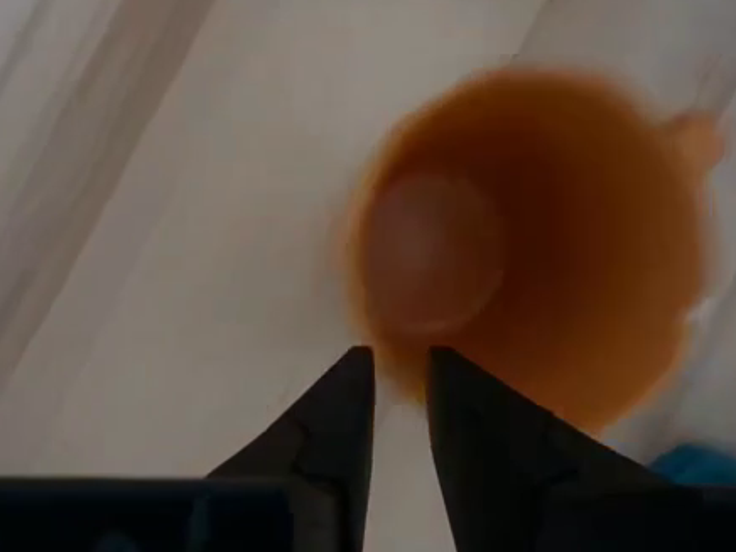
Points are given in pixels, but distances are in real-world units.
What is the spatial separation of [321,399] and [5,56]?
18.5 cm

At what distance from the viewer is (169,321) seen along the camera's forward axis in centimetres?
20.2

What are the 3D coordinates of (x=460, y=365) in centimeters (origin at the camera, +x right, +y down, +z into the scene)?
(1.6, 1.5, 9.4)

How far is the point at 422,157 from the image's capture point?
0.19 m

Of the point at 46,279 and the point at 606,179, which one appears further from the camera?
the point at 46,279

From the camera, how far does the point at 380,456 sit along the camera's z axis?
222 millimetres

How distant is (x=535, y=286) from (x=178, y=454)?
14.6cm

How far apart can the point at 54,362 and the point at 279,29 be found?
0.486 feet

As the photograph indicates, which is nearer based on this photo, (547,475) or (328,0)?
(547,475)

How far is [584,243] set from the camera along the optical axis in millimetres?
166

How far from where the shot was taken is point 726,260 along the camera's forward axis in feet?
0.83

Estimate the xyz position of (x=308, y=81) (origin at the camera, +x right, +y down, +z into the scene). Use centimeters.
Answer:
(-2.3, -7.4, 20.7)

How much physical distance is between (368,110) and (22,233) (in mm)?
134

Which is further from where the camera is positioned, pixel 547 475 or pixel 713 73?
pixel 713 73

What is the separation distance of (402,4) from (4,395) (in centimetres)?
20.9

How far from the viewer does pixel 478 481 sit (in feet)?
0.24

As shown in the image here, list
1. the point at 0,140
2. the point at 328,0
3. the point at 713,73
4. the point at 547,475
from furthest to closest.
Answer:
1. the point at 713,73
2. the point at 328,0
3. the point at 0,140
4. the point at 547,475

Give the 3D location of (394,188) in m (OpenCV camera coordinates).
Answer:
(0.009, -0.032, 0.201)

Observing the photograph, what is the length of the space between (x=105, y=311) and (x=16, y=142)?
6.7 cm

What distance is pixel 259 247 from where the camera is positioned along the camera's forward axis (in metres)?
0.21

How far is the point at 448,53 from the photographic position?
218 millimetres

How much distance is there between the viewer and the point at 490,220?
8.18 inches

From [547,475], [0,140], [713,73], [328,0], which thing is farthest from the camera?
[713,73]
